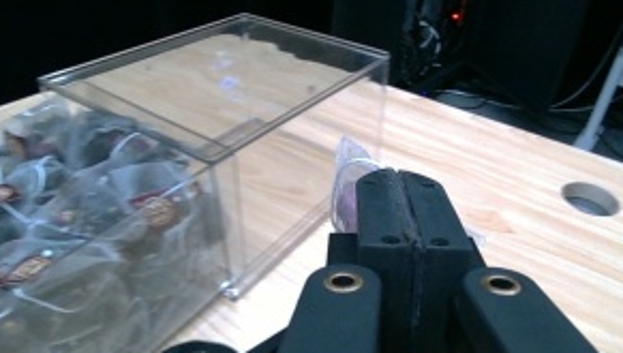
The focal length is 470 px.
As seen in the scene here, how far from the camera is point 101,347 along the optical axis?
0.779 ft

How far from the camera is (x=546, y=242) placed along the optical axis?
350mm

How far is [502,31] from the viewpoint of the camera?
5.724 feet

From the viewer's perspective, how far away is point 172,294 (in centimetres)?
26.9

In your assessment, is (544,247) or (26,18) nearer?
(544,247)

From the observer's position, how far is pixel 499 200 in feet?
1.29

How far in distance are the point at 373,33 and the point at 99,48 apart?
823 mm

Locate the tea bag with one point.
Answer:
[345,187]

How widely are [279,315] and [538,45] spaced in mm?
1605

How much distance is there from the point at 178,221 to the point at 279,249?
0.10 meters

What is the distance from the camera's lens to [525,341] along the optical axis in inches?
2.27

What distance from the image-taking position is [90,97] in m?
0.31

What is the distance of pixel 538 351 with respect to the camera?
0.183ft

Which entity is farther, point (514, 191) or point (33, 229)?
point (514, 191)

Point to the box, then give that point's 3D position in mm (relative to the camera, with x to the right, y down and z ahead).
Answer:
(225, 71), at (-78, -97, 444)

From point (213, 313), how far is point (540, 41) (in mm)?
1620

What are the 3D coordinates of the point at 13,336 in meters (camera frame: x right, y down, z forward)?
(-0.122, 0.067, 0.201)

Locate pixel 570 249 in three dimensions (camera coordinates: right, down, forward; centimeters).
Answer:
(20.3, 5.7, 34.4)

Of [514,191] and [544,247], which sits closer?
[544,247]
